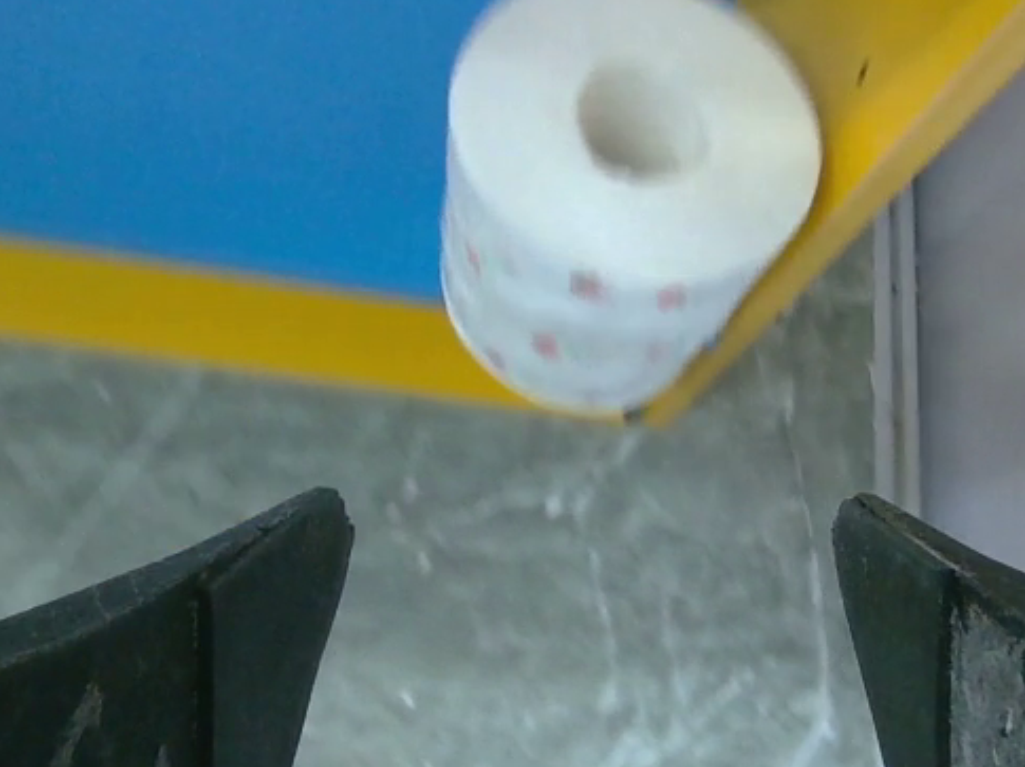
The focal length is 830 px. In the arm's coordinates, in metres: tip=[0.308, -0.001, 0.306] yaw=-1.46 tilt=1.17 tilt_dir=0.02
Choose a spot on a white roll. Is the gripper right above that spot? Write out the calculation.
White roll: pixel (637, 155)
Spot straight below the gripper: (488, 591)
Gap right in the picture ≈ 0.023 m
Gap up in the picture ≈ 0.119 m
Picture right, in the arm's axes = (cos(yaw), sin(yaw)) = (cos(-1.46), sin(-1.46)) = (0.111, -0.994)
Picture up, in the arm's axes = (-sin(yaw), cos(yaw)) = (0.994, 0.111)
Move = gap right × picture right + gap up × picture up = 0.023 × (0.111, -0.994) + 0.119 × (0.994, 0.111) = (0.121, -0.010) m
Target = tip + move = (0.308, -0.001) + (0.121, -0.010) = (0.429, -0.011) m
Distance to move = √(0.121² + (-0.010)²) = 0.121 m
Lined up (within 0.02 m)? 0.121 ≥ 0.02, so no
